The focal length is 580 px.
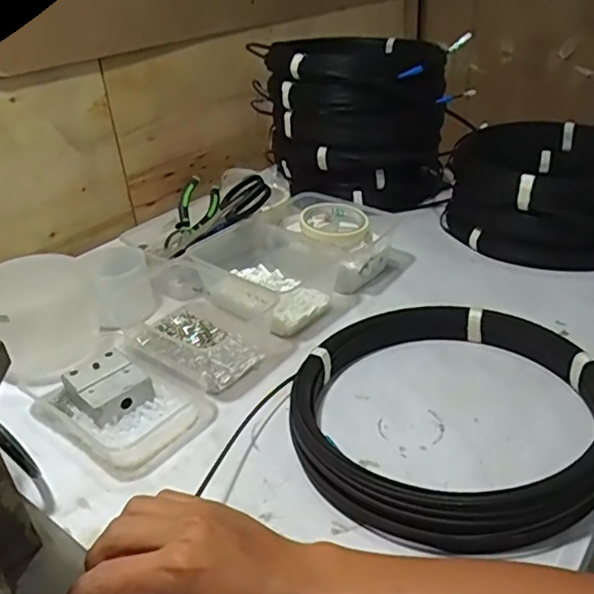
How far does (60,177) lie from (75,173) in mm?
28

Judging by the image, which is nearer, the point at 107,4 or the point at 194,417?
the point at 194,417

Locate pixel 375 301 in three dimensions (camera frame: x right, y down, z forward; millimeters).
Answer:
(98, 6, 728)

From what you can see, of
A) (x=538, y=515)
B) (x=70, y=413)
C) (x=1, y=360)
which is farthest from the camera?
(x=70, y=413)

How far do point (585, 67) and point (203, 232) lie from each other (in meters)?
1.100

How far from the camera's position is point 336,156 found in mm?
864

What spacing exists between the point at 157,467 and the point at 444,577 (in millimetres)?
280

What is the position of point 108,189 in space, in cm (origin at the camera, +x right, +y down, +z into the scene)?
(-33.3, -19.1, 103.0)

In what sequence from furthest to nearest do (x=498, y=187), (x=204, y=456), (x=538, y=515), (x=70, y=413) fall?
(x=498, y=187)
(x=70, y=413)
(x=204, y=456)
(x=538, y=515)

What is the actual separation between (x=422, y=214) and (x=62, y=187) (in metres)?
0.586

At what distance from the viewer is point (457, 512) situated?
0.406 m

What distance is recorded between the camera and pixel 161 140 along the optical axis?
1088 millimetres

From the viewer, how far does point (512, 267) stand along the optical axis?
2.458ft

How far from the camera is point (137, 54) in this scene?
980 mm

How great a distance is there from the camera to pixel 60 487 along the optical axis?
0.506 meters

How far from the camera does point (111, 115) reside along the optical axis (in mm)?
991

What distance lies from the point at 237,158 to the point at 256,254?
50.5cm

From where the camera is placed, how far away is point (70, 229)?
3.260ft

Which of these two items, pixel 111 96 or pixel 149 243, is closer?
pixel 149 243

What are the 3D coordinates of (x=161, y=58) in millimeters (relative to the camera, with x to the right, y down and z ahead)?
(-238, -417, 1020)

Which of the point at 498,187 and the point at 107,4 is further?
the point at 107,4

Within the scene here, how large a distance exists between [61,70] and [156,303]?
0.425 meters

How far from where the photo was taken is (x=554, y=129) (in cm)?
88.1
